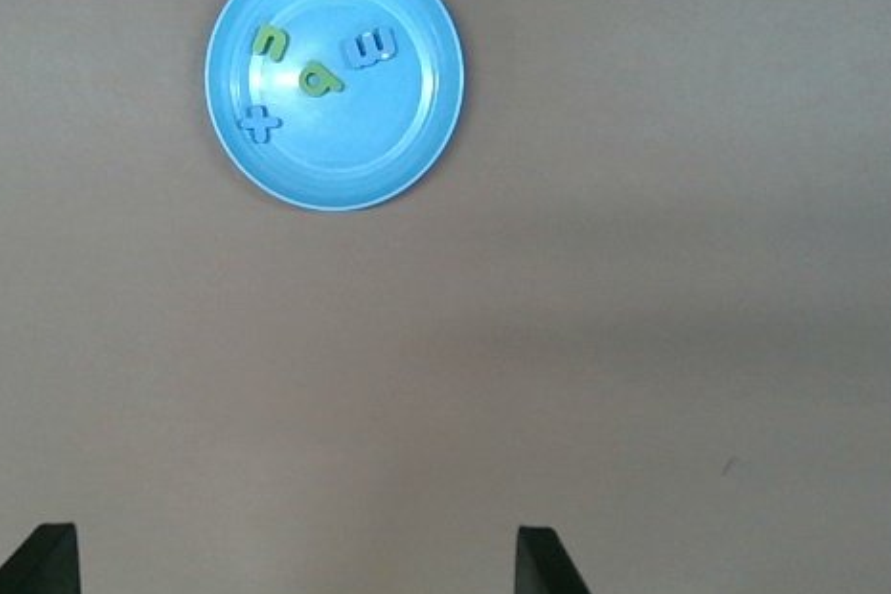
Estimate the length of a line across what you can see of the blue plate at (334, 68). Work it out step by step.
Real span ≈ 19.7 cm
Edges: (207, 77), (462, 77)
Span in pixels = 462 − 207 = 255 px
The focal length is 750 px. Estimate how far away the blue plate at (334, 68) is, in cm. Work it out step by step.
Depth = focal length × real span ÷ span in pixels = 750 × 19.7 ÷ 255 = 57.9 cm
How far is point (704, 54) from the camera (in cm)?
58.0
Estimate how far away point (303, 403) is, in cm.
64.6
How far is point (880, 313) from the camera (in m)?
0.62
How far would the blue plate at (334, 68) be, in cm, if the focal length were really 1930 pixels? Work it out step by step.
Depth = focal length × real span ÷ span in pixels = 1930 × 19.7 ÷ 255 = 149.1 cm
